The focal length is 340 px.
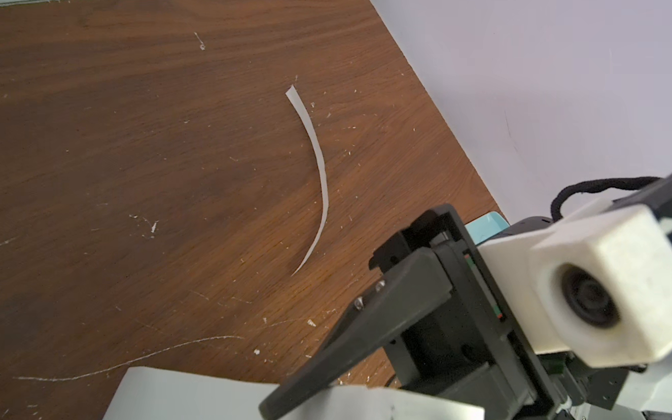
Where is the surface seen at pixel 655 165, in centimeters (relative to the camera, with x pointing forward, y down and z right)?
(40.1, -5.9, 43.3)

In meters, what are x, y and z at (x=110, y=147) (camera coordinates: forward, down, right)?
(0.337, -0.048, -0.189)

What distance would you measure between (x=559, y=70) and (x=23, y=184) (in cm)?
59.0

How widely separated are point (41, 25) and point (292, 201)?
246mm

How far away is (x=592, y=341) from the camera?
3.65 inches

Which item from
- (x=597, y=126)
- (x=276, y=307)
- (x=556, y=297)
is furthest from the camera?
(x=597, y=126)

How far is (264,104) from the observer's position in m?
0.423

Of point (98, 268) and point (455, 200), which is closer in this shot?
point (98, 268)

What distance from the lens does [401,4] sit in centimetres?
59.0

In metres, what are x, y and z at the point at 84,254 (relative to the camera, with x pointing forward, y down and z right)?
(0.300, 0.034, -0.190)

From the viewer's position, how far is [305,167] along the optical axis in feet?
1.364

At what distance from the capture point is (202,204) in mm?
350

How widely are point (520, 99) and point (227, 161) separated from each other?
0.429 meters

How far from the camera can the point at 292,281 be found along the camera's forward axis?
1.182ft

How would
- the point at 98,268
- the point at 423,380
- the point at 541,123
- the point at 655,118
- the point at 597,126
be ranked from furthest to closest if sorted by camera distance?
the point at 541,123
the point at 597,126
the point at 655,118
the point at 98,268
the point at 423,380

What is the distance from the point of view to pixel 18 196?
0.298 meters

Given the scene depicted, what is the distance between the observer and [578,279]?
0.299 ft

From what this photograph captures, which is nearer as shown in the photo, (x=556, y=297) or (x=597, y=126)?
(x=556, y=297)

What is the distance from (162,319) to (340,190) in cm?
22.0

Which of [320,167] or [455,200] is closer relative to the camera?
[320,167]

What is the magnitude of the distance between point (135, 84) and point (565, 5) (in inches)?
19.84

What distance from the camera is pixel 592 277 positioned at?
8.6 centimetres

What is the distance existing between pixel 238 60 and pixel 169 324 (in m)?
0.277
